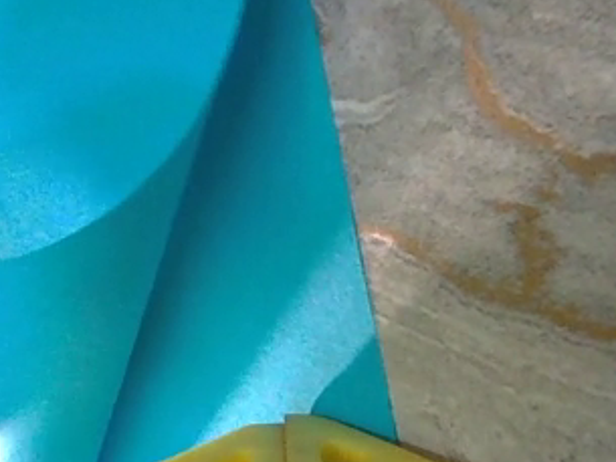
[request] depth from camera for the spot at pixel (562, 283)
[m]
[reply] 0.069 meters.
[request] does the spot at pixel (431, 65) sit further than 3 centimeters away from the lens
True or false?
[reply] True.
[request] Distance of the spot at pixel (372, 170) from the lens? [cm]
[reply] 7.6 centimeters.
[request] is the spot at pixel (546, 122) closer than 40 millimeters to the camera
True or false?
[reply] False.
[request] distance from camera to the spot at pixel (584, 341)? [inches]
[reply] 2.8 inches.
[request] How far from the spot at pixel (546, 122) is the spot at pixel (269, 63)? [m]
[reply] 0.028 meters.
